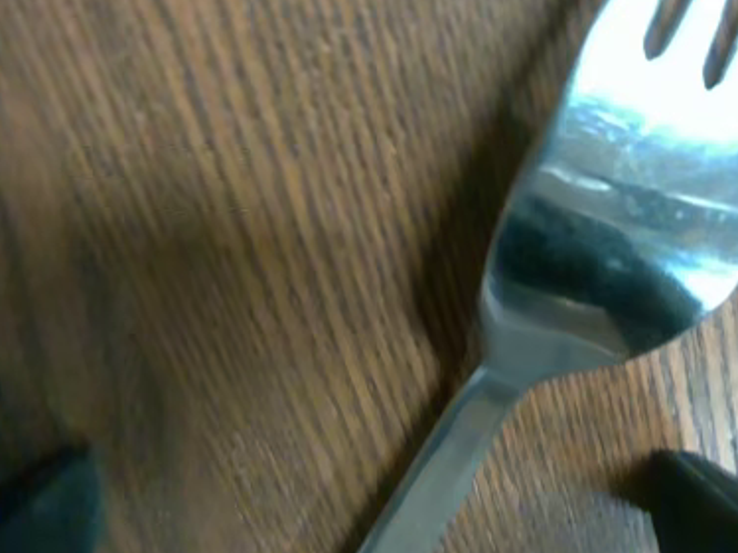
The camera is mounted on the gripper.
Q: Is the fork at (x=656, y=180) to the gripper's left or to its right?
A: right
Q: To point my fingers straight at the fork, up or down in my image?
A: up
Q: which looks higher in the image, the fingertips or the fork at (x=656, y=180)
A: the fork at (x=656, y=180)
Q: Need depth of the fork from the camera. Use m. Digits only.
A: 0.065
